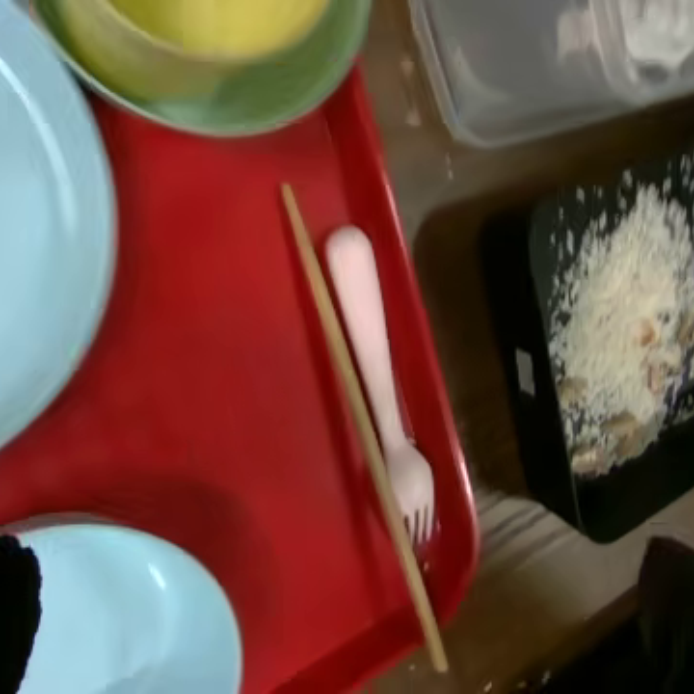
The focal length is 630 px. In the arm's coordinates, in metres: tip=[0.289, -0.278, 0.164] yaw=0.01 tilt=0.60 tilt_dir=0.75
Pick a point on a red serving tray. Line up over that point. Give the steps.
Red serving tray: at (189, 442)
Spot straight below the gripper: (141, 407)
Error right in the image ≈ 0.020 m
Error up in the image ≈ -0.015 m
Image right, in the arm's axes = (cos(yaw), sin(yaw)) = (cos(0.01), sin(0.01)) = (1.000, 0.010)
Image up, in the arm's axes = (-sin(yaw), cos(yaw)) = (-0.010, 1.000)
Move = error right × image right + error up × image up = 0.020 × (1.000, 0.010) + (-0.015) × (-0.010, 1.000) = (0.020, -0.015) m
Target = tip + move = (0.289, -0.278) + (0.020, -0.015) = (0.309, -0.293) m
Length of the move = √(0.020² + (-0.015)²) = 0.025 m
Lined up before the move (within 0.02 m)? 0.025 ≥ 0.02, so no
